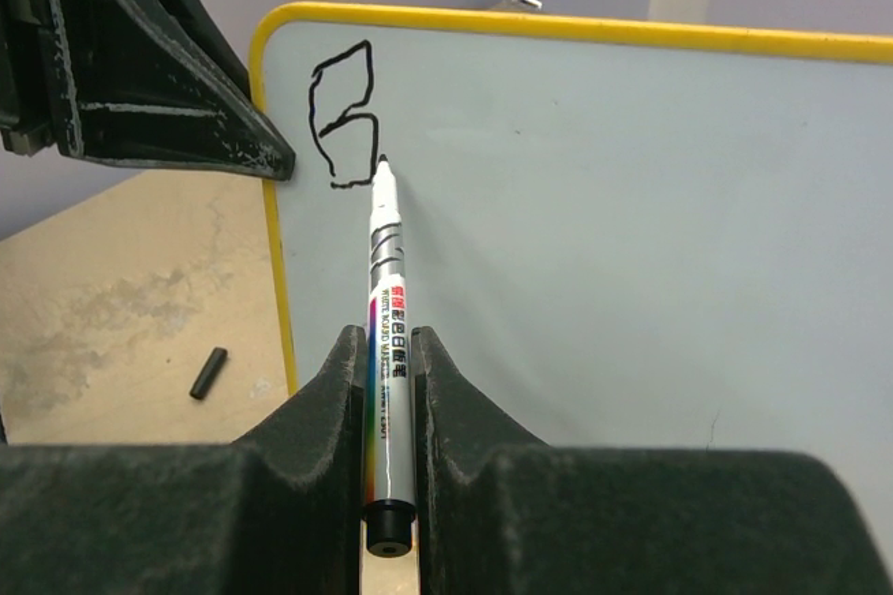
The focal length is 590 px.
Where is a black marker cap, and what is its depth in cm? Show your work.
Position in the image: (388, 513)
Edge pixels: (389, 500), (389, 557)
Apparent span = 557 - 500 = 57 px
Actual span ≈ 1.0 cm
Depth = focal length × actual span / apparent span = 590 × 1.0 / 57 = 10.4 cm
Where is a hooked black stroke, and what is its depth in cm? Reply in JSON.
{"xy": [332, 62], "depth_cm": 21.2}
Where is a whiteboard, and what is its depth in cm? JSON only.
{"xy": [682, 202], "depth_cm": 18.3}
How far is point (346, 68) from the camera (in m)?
0.211
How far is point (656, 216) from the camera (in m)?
0.188
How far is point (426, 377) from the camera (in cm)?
11.3
